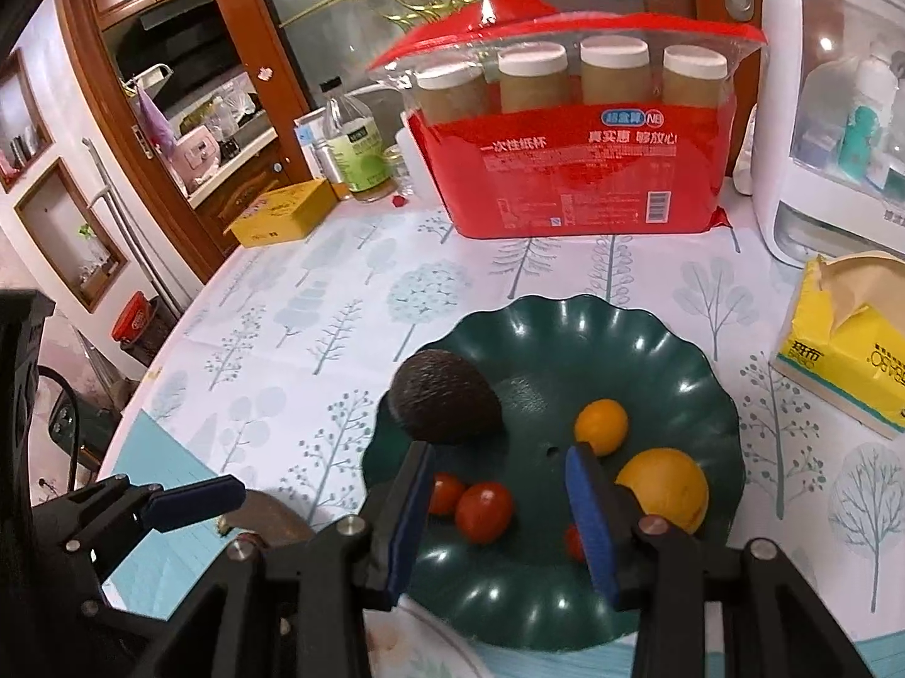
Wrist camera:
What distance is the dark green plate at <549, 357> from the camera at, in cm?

Estimated at 27.9 centimeters.

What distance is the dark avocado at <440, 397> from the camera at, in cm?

Estimated at 22.4 centimeters.

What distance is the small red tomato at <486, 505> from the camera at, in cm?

Estimated at 20.0 centimeters.

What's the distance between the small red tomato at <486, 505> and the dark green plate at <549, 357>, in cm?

Close to 12.1 centimeters.

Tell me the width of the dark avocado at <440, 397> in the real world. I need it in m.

0.063 meters, roughly.

